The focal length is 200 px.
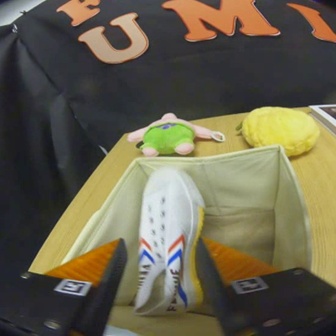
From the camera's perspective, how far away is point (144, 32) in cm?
58.9

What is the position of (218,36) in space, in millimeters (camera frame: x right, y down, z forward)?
(186, -548, 558)

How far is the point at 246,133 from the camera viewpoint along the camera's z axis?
1.400ft

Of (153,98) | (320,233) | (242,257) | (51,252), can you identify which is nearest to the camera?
(242,257)

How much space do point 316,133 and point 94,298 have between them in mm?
456

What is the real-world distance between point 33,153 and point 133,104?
0.515 meters

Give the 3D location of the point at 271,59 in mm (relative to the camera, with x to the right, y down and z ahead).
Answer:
(388, -463, 570)

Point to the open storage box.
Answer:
[296, 214]

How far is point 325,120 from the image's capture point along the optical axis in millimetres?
421

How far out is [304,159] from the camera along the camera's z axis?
1.213ft

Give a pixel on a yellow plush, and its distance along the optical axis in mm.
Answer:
(280, 130), 336 mm

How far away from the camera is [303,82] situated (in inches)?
22.99

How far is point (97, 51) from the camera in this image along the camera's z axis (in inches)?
25.84

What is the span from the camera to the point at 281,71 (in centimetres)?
58.7

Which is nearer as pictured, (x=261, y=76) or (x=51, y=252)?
(x=51, y=252)

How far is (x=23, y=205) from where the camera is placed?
67.5cm

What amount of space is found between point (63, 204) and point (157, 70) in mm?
812

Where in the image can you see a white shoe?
(165,239)

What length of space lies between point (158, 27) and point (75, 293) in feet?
2.742

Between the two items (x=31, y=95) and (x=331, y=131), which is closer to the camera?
(x=331, y=131)
